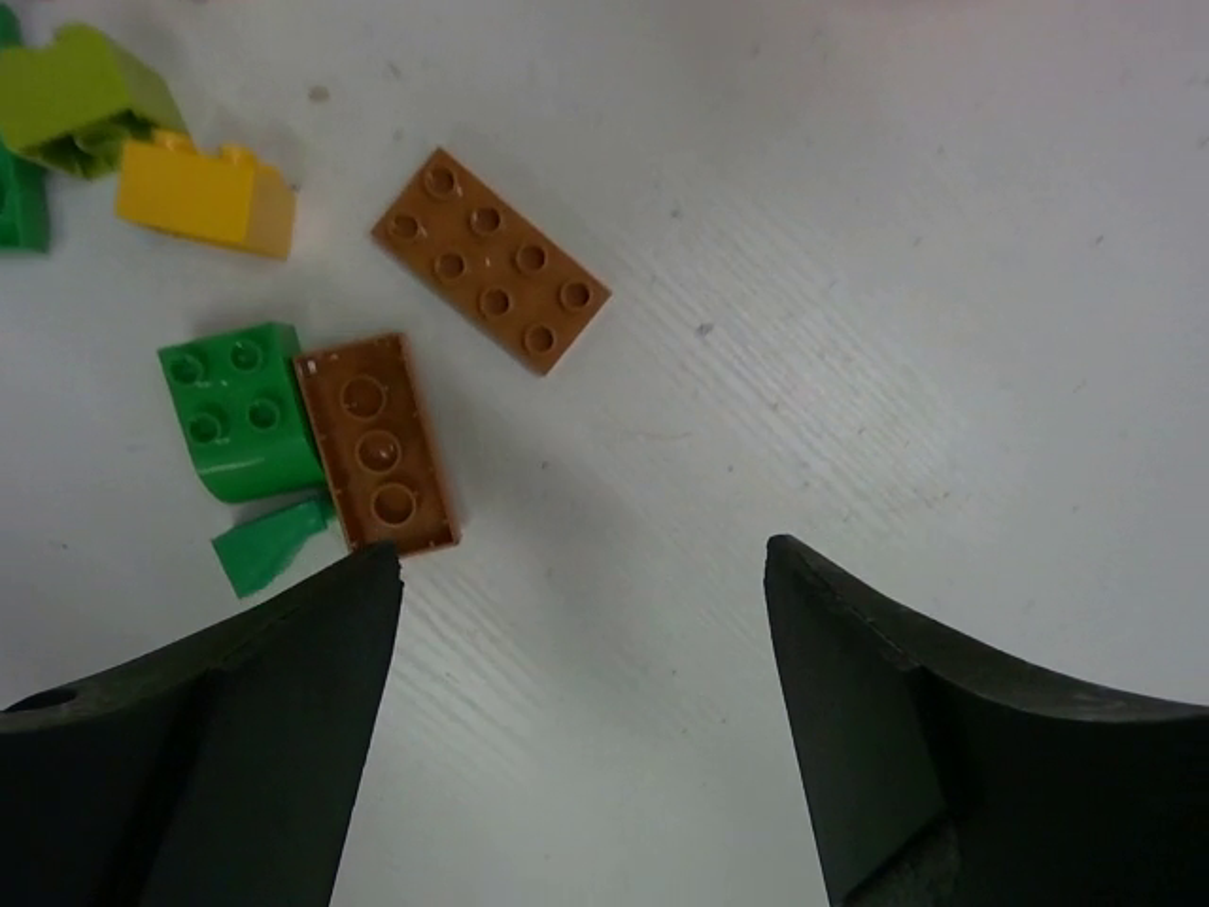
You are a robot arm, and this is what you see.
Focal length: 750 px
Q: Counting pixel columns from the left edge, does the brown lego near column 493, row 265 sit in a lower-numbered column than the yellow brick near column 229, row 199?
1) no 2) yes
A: 1
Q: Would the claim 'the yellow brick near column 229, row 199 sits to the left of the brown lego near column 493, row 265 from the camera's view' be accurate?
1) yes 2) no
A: 1
